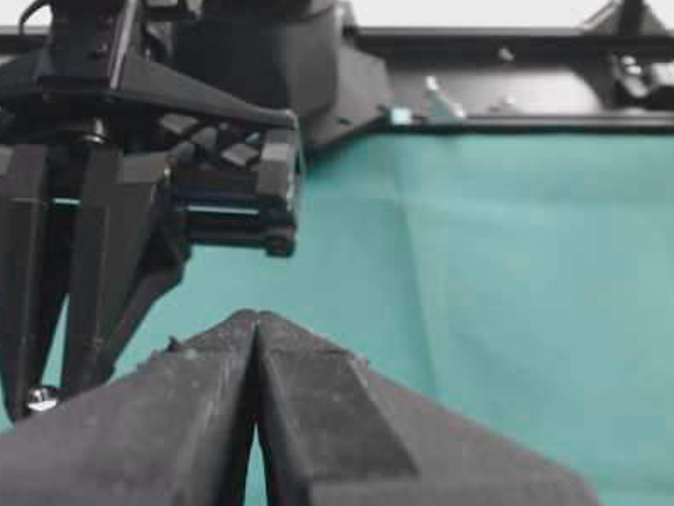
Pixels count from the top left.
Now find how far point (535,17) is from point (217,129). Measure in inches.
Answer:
around 25.0 in
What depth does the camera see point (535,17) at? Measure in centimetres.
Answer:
around 90.3 cm
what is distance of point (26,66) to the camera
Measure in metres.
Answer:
around 0.316 m
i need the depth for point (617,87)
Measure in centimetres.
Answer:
around 79.6 cm
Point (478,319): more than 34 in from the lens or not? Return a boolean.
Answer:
false
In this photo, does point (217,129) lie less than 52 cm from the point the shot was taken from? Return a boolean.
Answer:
true
